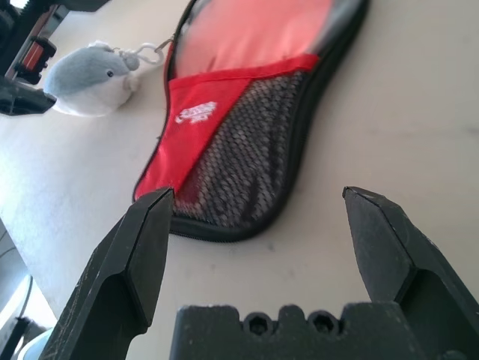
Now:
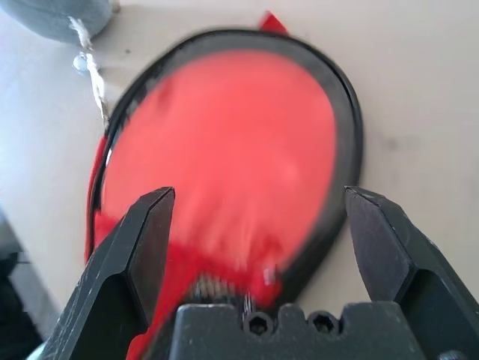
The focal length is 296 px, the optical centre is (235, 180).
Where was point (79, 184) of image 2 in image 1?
hidden
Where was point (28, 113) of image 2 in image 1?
[80, 227]
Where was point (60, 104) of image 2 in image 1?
[108, 210]
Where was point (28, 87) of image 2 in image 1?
[79, 202]
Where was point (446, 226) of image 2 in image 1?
out of view
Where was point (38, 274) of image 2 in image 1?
out of view
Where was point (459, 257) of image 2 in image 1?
out of view
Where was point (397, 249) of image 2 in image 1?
on the gripper
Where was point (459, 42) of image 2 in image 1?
out of view
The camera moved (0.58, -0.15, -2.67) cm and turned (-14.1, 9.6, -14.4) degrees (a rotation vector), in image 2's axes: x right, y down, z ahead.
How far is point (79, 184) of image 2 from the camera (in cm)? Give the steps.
Match in image 1: hidden, so can't triangulate
Depth ≈ 22.2 cm
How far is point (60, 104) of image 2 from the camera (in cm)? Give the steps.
Match in image 1: (108, 210)
Lens distortion: small
Corrected for the turn = (108, 210) rotated by (14.1, -9.6, 14.4) degrees = (47, 93)
Parallax in x = 47 − 60 = -13 px
Pixels from centre = 47 − 235 = -188 px
Depth = (focal length × move right − pixels from centre × move ahead) ÷ parallax = (296 × 0.58 − (-188) × (-2.67)) ÷ (-13) = (171.68 − 501.96) ÷ (-13) = -330.28 ÷ (-13) = 25.4 cm
